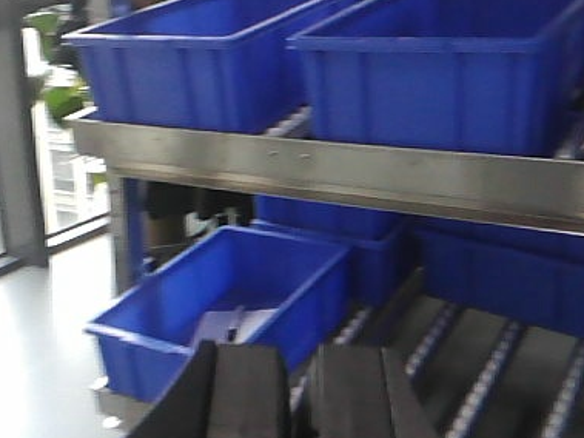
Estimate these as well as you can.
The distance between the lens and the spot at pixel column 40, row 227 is 2454 mm.
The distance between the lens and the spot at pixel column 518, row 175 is 1002 mm.
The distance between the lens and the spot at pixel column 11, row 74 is 2296 mm.
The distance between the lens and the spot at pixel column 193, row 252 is 1597 mm.
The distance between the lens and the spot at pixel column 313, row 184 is 1132 mm.
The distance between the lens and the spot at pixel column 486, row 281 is 1572 mm.
